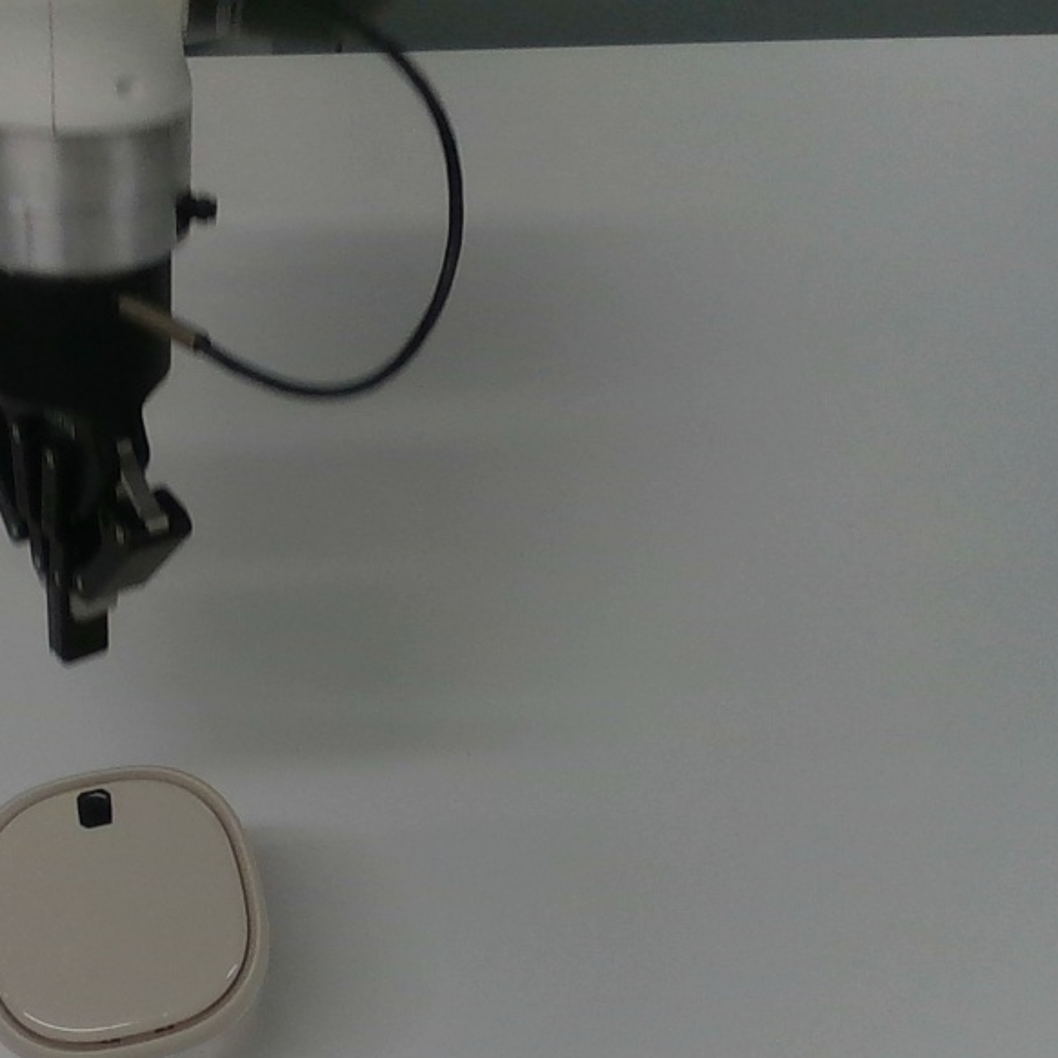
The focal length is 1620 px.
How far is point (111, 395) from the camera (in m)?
0.571
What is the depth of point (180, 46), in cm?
52.7
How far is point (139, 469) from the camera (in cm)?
58.8
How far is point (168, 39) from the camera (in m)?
0.518
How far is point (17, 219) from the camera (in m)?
0.524
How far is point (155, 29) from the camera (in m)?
0.510
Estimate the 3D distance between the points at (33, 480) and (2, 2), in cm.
18.5
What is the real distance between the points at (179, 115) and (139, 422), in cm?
10.8
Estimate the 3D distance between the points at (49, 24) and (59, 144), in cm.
3.5
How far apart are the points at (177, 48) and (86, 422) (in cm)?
13.1
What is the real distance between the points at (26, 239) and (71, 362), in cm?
4.8
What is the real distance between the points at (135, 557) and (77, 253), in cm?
11.4
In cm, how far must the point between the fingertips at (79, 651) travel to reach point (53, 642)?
1.4
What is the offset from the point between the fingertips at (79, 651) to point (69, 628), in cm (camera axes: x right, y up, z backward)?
-0.1, 1.0, 1.8
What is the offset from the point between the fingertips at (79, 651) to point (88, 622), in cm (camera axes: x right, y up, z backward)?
0.7, 1.2, 2.3
